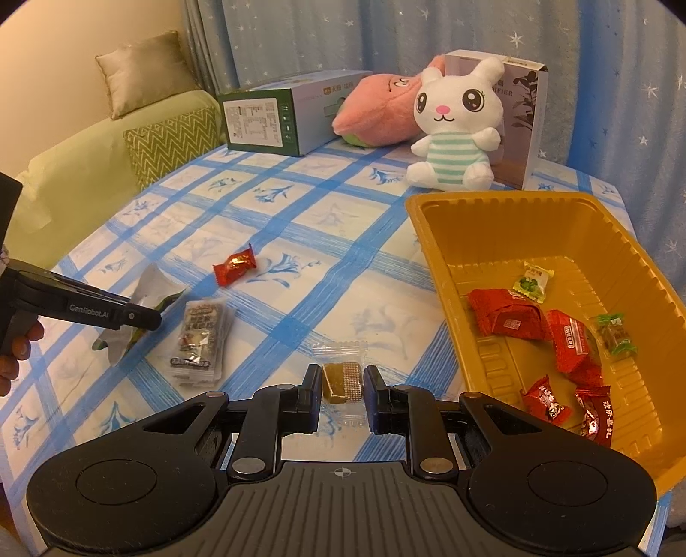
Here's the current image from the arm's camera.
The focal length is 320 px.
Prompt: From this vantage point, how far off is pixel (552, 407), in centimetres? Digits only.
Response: 16.9

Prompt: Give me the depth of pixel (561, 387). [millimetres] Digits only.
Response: 193

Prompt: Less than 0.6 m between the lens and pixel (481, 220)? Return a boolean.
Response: True

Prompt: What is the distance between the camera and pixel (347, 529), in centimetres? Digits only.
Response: 4.1

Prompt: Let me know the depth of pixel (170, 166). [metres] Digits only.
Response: 1.068

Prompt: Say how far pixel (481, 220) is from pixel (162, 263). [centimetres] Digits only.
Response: 35.9

